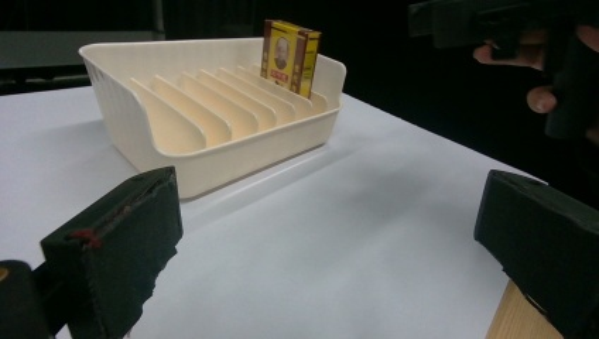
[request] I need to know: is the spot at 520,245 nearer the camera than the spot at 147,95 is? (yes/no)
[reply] yes
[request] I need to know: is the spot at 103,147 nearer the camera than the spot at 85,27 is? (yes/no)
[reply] yes
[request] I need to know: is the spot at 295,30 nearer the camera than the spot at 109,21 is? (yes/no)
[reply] yes
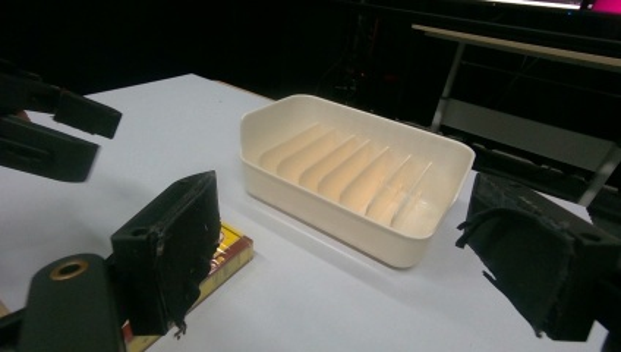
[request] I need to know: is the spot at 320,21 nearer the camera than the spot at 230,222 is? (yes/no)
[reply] no
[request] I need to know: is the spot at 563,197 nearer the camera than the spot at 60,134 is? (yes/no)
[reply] no
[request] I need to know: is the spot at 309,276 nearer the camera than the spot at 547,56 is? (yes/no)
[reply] yes
